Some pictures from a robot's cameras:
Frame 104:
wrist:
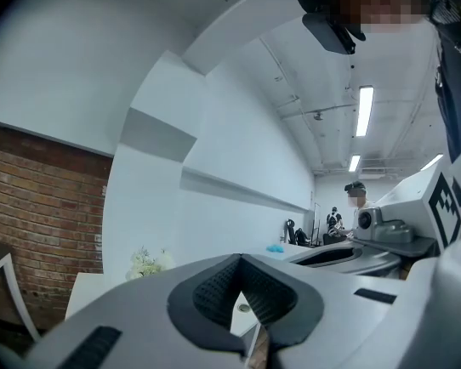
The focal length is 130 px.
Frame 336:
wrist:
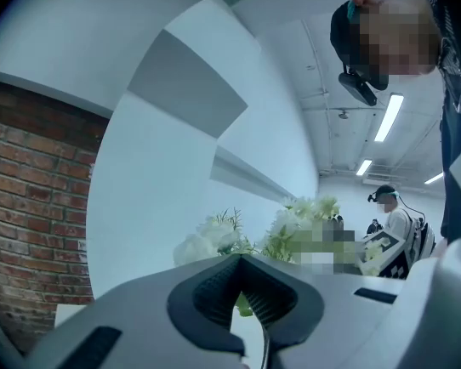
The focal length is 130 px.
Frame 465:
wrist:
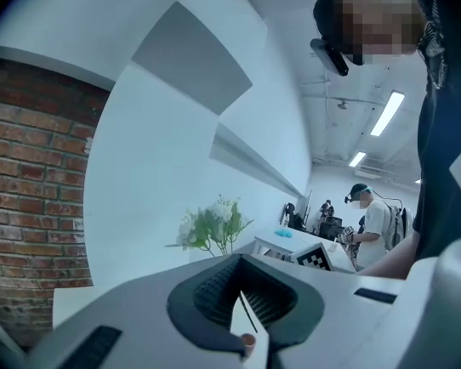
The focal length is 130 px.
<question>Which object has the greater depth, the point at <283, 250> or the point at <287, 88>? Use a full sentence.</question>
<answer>Seen from the camera, of the point at <283, 250> and the point at <287, 88> the further one is the point at <287, 88>.</answer>
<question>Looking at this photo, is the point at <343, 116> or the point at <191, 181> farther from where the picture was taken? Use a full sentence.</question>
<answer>Between the point at <343, 116> and the point at <191, 181>, the more distant from the lens is the point at <343, 116>.</answer>
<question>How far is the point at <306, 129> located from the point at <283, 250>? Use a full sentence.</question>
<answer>Taking depth into account, the point at <306, 129> and the point at <283, 250> are 8.9ft apart.</answer>
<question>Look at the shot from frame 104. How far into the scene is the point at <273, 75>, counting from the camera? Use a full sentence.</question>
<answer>Measured from the camera, the point at <273, 75> is 4.9ft away.</answer>
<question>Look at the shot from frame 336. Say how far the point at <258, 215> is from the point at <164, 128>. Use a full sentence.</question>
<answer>The estimated distance from the point at <164, 128> to the point at <258, 215> is 3.7ft.</answer>
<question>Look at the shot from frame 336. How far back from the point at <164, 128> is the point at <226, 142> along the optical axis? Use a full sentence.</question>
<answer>The offset in depth of the point at <226, 142> relative to the point at <164, 128> is 0.8ft.</answer>
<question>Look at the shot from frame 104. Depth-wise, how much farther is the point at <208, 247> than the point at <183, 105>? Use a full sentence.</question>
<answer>The camera's distance to the point at <208, 247> is greater than its distance to the point at <183, 105> by 1.5ft.</answer>
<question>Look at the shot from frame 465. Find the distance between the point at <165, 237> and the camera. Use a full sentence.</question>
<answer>In camera coordinates, the point at <165, 237> has a depth of 1.5ft.</answer>
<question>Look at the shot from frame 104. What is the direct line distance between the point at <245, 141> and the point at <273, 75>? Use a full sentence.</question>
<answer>The distance of the point at <245, 141> from the point at <273, 75> is about 3.8ft.</answer>
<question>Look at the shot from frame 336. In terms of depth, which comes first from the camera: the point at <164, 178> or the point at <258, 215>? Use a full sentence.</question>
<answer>The nearer to the camera, of the point at <164, 178> and the point at <258, 215>, is the point at <164, 178>.</answer>
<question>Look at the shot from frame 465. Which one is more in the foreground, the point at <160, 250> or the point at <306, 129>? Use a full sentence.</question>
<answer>Of the point at <160, 250> and the point at <306, 129>, the lower depth value goes to the point at <160, 250>.</answer>
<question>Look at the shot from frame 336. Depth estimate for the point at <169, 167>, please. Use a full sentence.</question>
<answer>The point at <169, 167> is at a depth of 1.4ft.</answer>
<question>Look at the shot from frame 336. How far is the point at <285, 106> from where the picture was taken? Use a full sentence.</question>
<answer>From where the picture was taken, the point at <285, 106> is about 4.3ft away.</answer>
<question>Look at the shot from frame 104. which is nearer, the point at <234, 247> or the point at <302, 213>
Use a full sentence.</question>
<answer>Looking at the point at <234, 247> and the point at <302, 213>, what sits nearer the lens is the point at <234, 247>.</answer>
